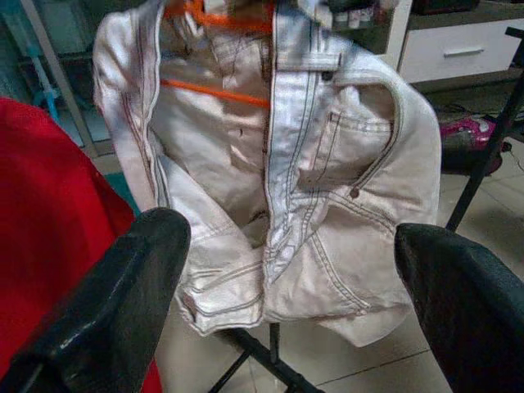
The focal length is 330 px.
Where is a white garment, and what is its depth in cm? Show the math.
Location: (293, 194)
Opposite edges: (124, 169), (439, 177)
Span in pixels = sqrt((439 - 124)^2 + (177 - 169)^2) = 315 px
Real span: about 32.3 cm
Depth = focal length * real span / span in pixels = 330 * 32.3 / 315 = 33.8 cm
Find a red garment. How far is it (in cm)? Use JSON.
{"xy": [62, 216], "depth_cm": 29.2}
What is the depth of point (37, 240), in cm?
25.9
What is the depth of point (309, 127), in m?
0.29
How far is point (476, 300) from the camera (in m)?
0.07
